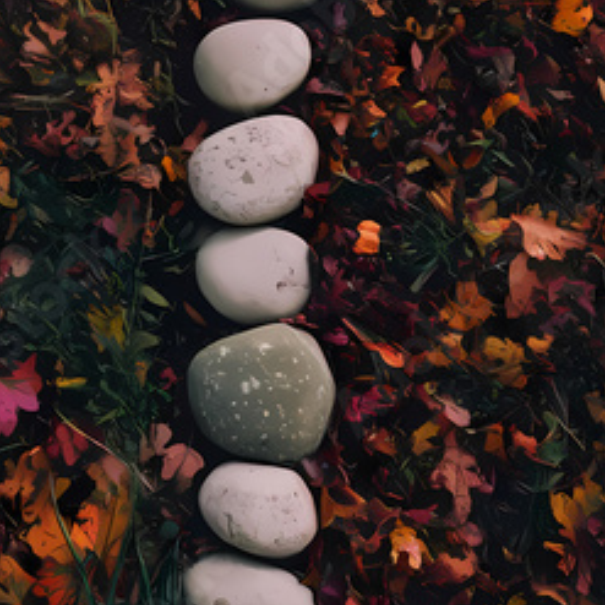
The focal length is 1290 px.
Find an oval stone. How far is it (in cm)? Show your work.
Position in the image: (263, 393)
Edge pixels: (187, 373), (329, 410)
Size in the image = sqrt((329 - 187)^2 + (410 - 373)^2) = 147 px
Actual size: about 10.8 cm
Depth = focal length * actual size / size in the image = 1290 * 10.8 / 147 = 94.8 cm
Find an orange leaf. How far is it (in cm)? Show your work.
Position in the image: (547, 238)
Edge pixels: (510, 219), (581, 248)
Size in the image = sqrt((581 - 510)^2 + (248 - 219)^2) = 77 px
Actual size: about 5.7 cm
Depth = focal length * actual size / size in the image = 1290 * 5.7 / 77 = 95.5 cm
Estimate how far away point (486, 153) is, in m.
0.997
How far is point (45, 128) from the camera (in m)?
0.995
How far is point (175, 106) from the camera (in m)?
1.023
